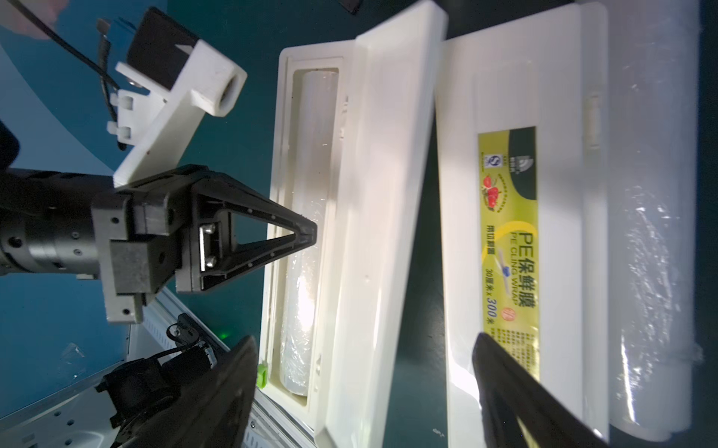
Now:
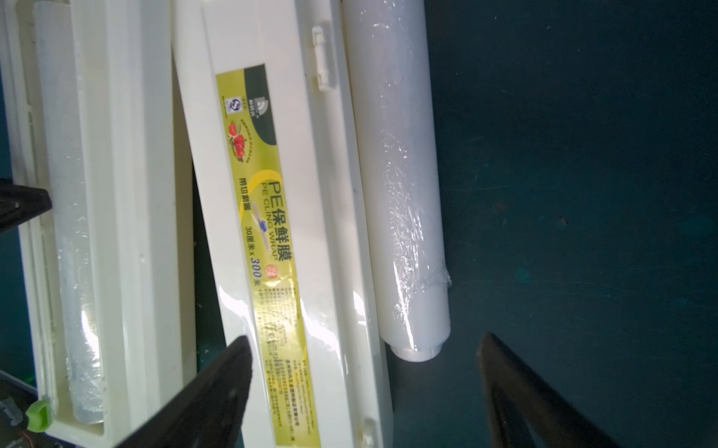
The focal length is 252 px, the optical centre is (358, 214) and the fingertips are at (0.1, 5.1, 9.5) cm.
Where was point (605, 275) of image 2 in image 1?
out of view
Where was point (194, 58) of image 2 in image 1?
[458, 118]
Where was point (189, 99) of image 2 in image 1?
[446, 152]
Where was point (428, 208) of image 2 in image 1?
[687, 276]
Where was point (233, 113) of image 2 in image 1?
[490, 168]
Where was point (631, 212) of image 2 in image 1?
out of view
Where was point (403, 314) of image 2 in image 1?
[626, 386]
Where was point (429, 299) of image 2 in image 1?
[672, 377]
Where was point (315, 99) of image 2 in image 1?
[586, 159]
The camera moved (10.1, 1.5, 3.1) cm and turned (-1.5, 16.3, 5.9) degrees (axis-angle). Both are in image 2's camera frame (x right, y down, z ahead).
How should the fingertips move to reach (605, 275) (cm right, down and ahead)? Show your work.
Match in image 1: out of view, so can't triangulate
Depth: about 19.3 cm
Right of the camera: about 19.0 cm
Down from the camera: about 4.4 cm
From the fingertips = (right, down, depth) - fingertips = (19.0, 4.4, 19.3) - (0.1, 5.1, 9.5) = (18.9, -0.7, 9.8) cm
Between the fingers? no
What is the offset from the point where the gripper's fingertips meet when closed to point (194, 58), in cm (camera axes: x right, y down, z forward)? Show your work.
Match in image 1: (458, 118)
Lens distortion: small
With the camera's turn undone = (458, 118) rotated by (1.5, -16.3, -5.9) degrees = (372, 111)
Parallax in x = 372 - 194 = 178 px
Pixels from centre = 372 - 358 = 14 px
Depth = (focal length * move right - pixels from centre * move ahead) / parallax = (252 * 10.1 - 14 * 3.1) / 178 = (2545.2 - 43.4) / 178 = 2501.8 / 178 = 14.1 cm
Right of the camera: about -9.2 cm
Down from the camera: about -8.2 cm
From the fingertips = (right, down, depth) - fingertips = (-9.2, -8.2, 14.1) - (0.1, 5.1, 9.5) = (-9.3, -13.3, 4.6) cm
Between the fingers? no
